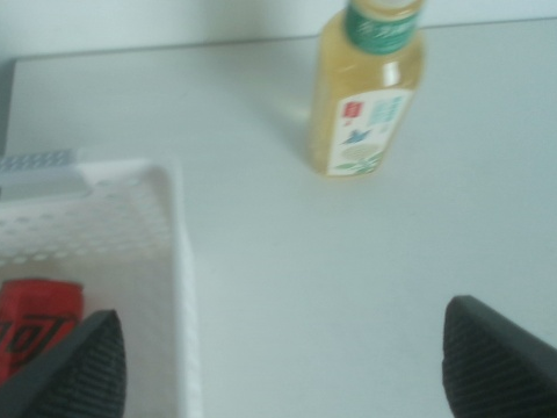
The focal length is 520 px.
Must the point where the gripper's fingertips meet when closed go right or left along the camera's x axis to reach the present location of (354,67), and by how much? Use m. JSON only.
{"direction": "right", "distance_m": 0.040}

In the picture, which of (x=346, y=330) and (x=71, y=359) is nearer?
(x=71, y=359)

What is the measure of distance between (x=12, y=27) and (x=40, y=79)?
47 mm

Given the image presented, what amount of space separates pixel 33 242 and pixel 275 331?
183 millimetres

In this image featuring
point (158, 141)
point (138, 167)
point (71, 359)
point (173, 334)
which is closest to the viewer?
point (71, 359)

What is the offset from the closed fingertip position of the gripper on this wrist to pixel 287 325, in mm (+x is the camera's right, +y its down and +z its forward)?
(4, 55, 267)

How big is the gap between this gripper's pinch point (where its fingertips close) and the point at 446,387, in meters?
0.037

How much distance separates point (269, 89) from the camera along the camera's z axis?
1.531ft

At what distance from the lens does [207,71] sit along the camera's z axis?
1.559ft

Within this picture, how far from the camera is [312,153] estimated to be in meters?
0.420

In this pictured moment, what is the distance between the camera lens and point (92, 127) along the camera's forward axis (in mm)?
454

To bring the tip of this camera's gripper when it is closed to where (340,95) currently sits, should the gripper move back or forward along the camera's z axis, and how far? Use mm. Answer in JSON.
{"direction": "forward", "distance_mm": 190}

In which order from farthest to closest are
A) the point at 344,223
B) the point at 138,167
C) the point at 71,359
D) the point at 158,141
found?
the point at 158,141, the point at 344,223, the point at 138,167, the point at 71,359

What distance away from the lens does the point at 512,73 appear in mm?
467

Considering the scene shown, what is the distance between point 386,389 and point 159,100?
0.990ft

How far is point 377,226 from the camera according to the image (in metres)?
0.415

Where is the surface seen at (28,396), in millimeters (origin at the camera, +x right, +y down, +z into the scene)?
(-39, 29, 81)

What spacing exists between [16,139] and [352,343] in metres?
0.325

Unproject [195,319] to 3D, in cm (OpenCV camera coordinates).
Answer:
(-5.9, 7.9, 37.5)

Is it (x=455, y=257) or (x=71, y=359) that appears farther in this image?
(x=455, y=257)

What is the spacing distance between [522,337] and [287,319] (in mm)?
300

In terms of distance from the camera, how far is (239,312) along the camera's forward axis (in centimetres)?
39.0

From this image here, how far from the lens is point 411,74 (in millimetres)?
305

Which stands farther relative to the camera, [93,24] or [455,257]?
[93,24]

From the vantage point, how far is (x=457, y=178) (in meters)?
0.430

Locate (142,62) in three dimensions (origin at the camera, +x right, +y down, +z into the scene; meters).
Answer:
(-0.125, -0.134, 0.480)

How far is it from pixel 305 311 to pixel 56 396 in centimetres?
31.3
